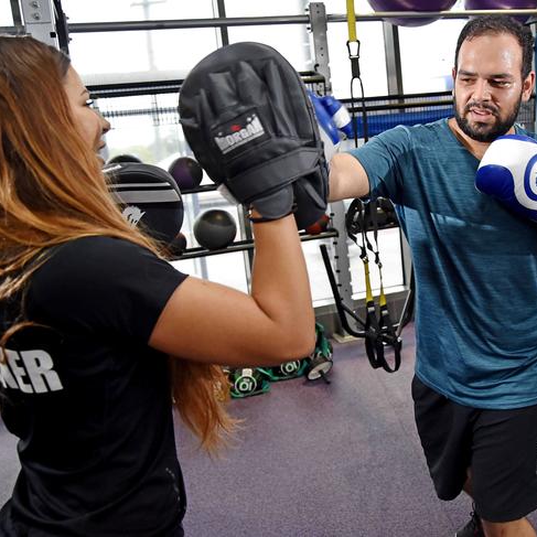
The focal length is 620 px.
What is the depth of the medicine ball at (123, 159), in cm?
323.8
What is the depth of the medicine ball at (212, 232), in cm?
372.9
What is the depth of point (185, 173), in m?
3.740
